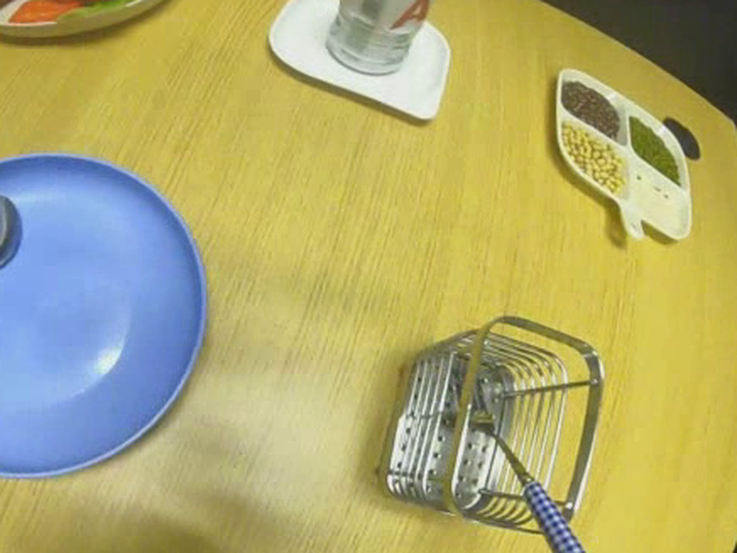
The distance between the lens and the surface at <90, 305> is 0.294 m.
In camera coordinates, the surface at <565, 494> has a depth of 0.347 m.
Along the camera's viewing axis, the surface at <381, 406> is 0.328 m out.
Measured from the camera, the surface at <325, 240> is 0.360 m away.
